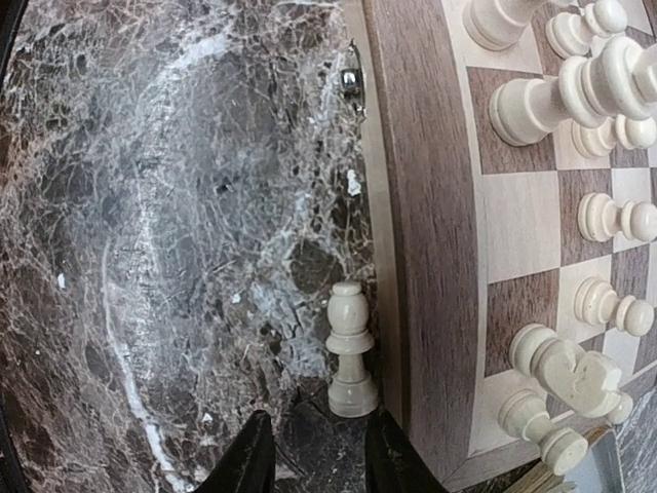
[INFO] depth of the spot at (529,190) (inches): 3.5
[INFO] depth of the spot at (139,333) (inches): 4.2
[INFO] depth of the spot at (486,342) (inches): 3.7
[INFO] depth of the spot at (219,149) (inches): 4.0
[INFO] depth of the spot at (372,103) (inches): 3.5
[INFO] depth of the spot at (220,335) (inches): 4.3
